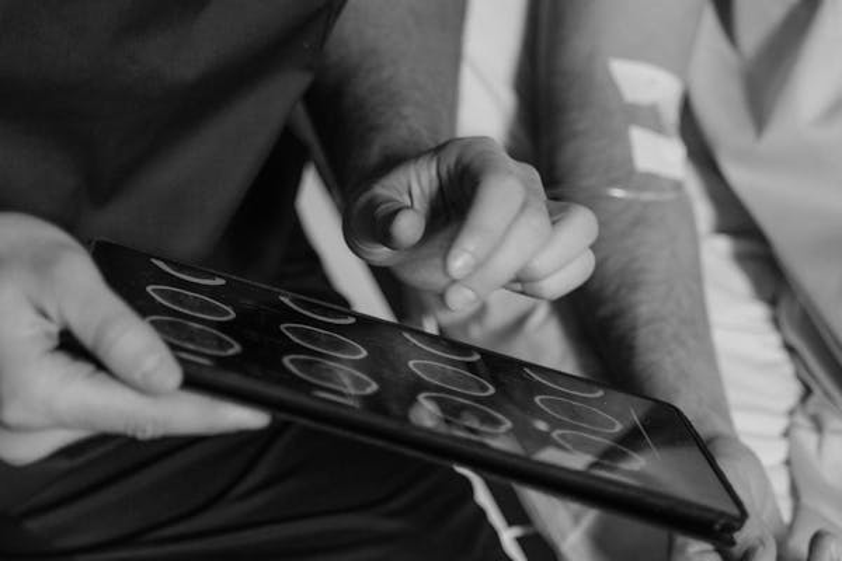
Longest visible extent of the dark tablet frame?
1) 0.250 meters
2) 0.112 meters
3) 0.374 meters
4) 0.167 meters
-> 1
